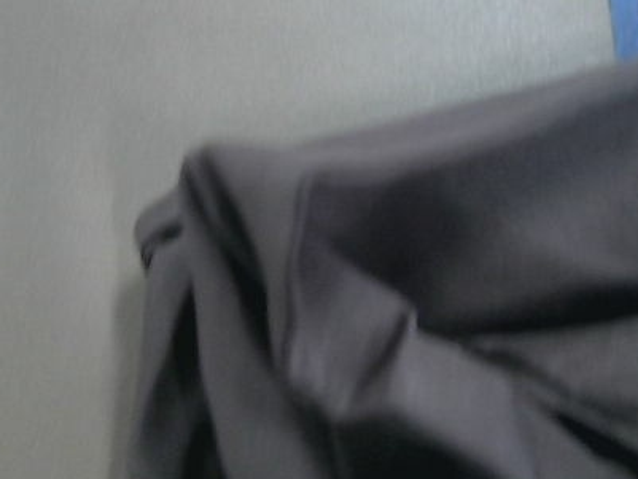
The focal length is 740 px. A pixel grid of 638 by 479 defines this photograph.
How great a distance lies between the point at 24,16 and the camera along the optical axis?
194mm

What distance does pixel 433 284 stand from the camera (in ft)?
0.559

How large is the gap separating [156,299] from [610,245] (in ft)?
0.348

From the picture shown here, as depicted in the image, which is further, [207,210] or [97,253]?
[97,253]

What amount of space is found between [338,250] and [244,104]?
0.190 ft

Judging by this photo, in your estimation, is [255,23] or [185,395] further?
[255,23]

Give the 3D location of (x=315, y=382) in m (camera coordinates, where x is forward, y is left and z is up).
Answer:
(0.125, 0.001, -0.024)

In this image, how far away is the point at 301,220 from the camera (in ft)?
0.420

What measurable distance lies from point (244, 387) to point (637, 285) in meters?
0.097

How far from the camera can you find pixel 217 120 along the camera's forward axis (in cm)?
19.1

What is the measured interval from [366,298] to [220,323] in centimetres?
2.7

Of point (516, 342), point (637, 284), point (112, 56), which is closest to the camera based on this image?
point (516, 342)

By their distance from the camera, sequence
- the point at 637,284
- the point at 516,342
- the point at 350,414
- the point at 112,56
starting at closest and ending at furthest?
the point at 350,414, the point at 516,342, the point at 637,284, the point at 112,56

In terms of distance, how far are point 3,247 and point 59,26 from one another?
0.059 metres

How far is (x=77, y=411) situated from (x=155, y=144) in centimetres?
6.7

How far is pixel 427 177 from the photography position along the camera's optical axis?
0.168 meters

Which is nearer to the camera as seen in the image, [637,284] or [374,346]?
[374,346]

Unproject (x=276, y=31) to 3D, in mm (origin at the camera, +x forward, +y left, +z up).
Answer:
(197, 11, 55)

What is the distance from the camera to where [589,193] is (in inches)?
7.11

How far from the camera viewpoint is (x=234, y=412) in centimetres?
13.8

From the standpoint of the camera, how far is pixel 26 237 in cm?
18.2

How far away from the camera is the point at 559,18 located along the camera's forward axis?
0.663ft

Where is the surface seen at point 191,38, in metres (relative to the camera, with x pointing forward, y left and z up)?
(0.195, 0.033, 0.052)
